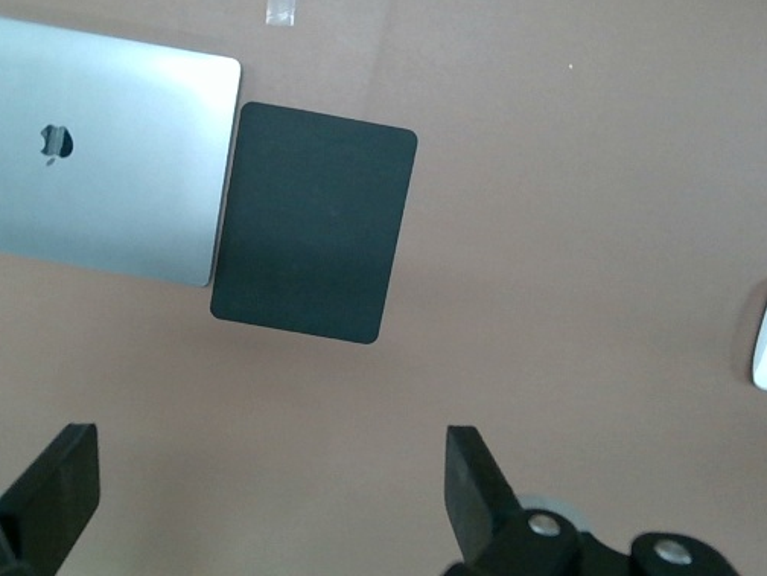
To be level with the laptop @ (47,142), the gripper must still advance 0.37 meters.
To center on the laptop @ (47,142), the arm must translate left.
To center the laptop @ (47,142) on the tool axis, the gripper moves 0.23 meters left and 0.10 meters up.
